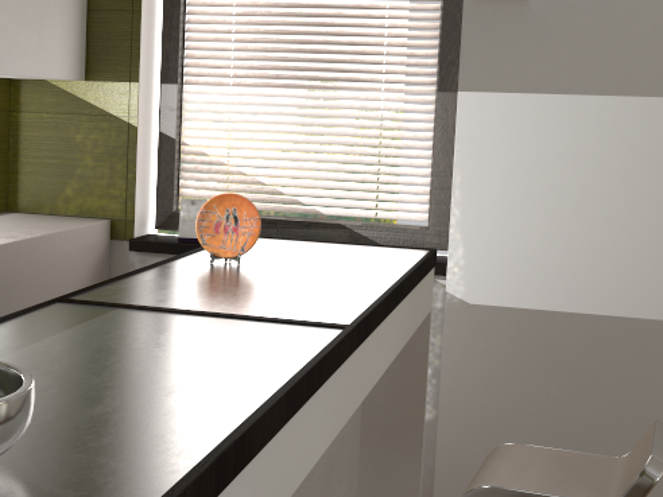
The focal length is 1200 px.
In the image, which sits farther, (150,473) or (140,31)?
(140,31)

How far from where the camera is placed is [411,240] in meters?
4.66

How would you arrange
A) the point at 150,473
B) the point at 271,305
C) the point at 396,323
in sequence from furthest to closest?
1. the point at 396,323
2. the point at 271,305
3. the point at 150,473

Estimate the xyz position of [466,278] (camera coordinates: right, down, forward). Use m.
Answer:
(0.48, 0.11, 4.37)

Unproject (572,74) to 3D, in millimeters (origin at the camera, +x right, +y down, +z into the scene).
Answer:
(827, -602, 4222)

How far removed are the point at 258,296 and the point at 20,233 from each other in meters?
1.63

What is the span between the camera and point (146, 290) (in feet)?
9.04

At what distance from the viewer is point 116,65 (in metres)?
4.66

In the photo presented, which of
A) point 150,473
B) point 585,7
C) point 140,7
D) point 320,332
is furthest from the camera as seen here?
point 140,7

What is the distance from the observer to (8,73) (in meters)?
4.02

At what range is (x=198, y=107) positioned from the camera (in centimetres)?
482

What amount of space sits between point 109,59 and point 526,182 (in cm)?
168

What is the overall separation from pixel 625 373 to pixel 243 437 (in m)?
2.93

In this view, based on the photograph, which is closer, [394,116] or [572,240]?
[572,240]

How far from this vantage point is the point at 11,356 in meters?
1.99

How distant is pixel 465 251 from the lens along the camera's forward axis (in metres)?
4.36

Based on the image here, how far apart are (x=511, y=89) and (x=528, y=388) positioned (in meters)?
1.07

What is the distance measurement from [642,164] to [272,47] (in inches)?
58.5

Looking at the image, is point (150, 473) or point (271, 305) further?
point (271, 305)

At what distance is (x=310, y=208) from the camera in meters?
4.77

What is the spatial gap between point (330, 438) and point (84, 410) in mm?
700

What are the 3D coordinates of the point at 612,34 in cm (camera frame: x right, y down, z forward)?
(95, -73, 418)

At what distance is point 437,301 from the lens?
14.8ft
